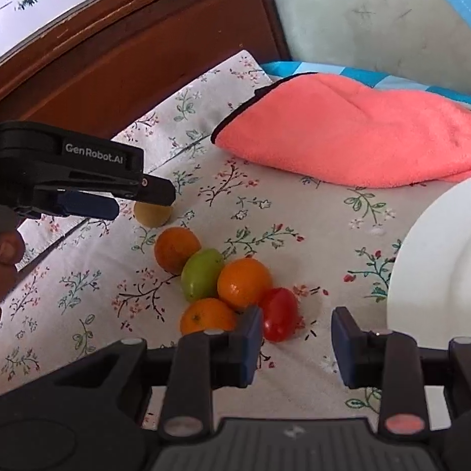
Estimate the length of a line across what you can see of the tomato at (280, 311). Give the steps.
Real size ≈ 2.8 cm
Edges: (277, 288), (285, 340)
Size in pixels = sqrt((285 - 277)^2 + (340 - 288)^2) = 53 px
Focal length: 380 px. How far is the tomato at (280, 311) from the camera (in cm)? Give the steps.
Depth = focal length * real size / size in pixels = 380 * 2.8 / 53 = 20.1 cm
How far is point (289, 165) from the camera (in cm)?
28.7
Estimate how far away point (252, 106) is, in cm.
31.2
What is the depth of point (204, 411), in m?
0.060
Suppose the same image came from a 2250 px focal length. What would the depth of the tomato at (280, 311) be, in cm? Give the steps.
Depth = focal length * real size / size in pixels = 2250 * 2.8 / 53 = 118.9 cm
